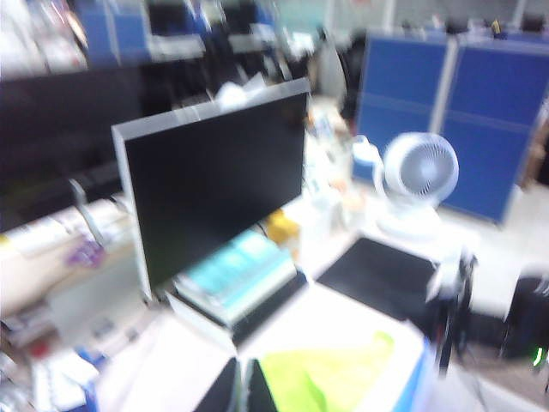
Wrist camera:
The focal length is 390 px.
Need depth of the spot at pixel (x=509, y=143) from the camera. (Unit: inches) 100.3 inches.
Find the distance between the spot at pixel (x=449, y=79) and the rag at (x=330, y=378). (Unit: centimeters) 237.9 centimeters.
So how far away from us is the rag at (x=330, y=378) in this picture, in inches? 31.2 inches.
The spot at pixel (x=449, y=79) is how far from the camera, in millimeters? 2586 millimeters.
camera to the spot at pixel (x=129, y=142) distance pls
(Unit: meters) 0.604 meters.
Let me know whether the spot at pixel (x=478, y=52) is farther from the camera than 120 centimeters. Yes.
